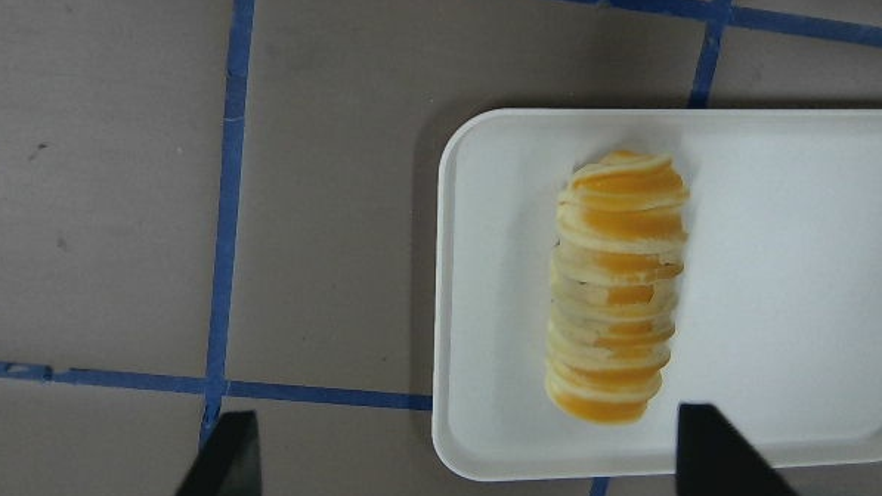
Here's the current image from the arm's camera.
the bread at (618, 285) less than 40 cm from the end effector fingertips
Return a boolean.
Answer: True
